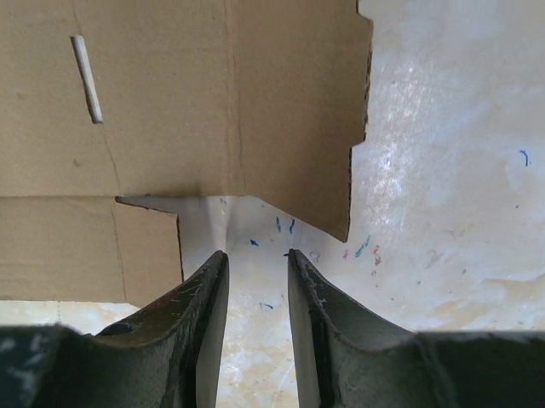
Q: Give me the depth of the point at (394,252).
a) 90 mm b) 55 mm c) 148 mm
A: c)
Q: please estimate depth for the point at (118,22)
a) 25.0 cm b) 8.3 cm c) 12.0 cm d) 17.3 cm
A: c)
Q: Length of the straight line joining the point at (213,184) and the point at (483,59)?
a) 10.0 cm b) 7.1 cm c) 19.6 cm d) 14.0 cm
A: a)
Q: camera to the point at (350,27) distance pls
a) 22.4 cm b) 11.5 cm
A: b)
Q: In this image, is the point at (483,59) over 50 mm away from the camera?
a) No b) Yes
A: b)
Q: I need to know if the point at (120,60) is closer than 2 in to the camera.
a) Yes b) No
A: b)
